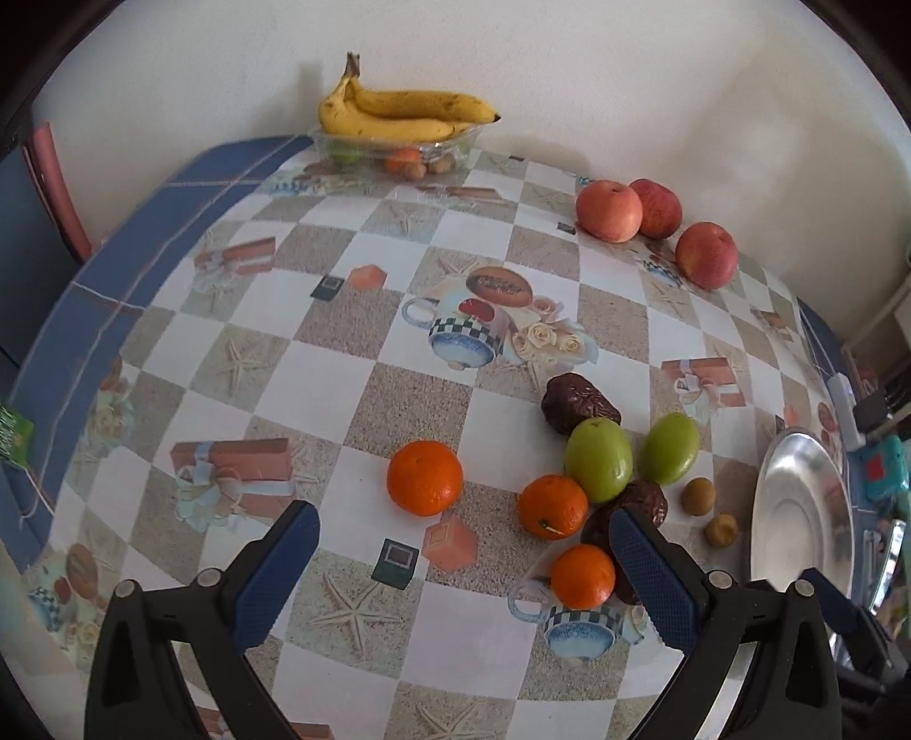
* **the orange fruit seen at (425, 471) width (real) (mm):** 38
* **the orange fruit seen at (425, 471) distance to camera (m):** 0.163
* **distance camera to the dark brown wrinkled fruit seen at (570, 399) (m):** 0.193
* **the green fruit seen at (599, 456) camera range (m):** 0.169
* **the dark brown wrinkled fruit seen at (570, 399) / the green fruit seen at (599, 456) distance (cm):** 3.9
